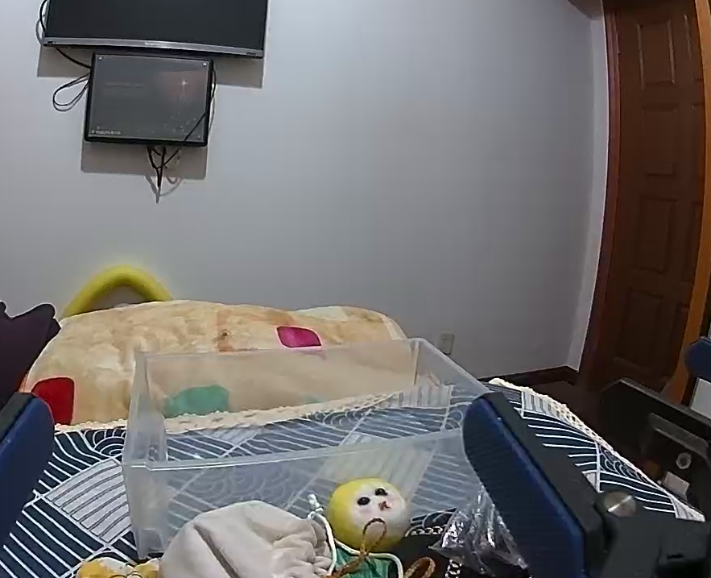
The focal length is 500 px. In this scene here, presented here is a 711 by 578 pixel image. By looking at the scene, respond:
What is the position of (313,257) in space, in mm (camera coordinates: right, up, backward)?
(-151, 113, -1784)

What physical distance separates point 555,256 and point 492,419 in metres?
2.403

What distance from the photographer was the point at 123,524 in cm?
27.8

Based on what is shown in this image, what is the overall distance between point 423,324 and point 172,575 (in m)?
1.894

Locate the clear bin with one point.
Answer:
(307, 446)

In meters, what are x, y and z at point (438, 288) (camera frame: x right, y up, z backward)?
(0.345, 0.001, -2.037)

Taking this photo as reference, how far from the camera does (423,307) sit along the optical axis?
202.7cm

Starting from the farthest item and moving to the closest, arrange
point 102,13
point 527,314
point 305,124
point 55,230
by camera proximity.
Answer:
point 527,314 > point 305,124 > point 55,230 > point 102,13

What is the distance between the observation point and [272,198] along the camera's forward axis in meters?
1.673

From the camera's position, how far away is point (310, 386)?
43.8 cm

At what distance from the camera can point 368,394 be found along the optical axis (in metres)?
0.462

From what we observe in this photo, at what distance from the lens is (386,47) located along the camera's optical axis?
172.2 centimetres

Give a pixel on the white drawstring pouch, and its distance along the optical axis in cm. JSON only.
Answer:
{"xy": [250, 566], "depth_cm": 18.7}

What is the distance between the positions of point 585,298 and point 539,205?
60.5cm

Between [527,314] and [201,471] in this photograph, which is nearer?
[201,471]

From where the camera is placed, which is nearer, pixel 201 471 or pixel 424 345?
pixel 201 471

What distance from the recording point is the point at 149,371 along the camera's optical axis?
0.378 meters

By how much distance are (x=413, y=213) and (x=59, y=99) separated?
1.352m

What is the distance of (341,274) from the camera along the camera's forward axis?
1842 mm
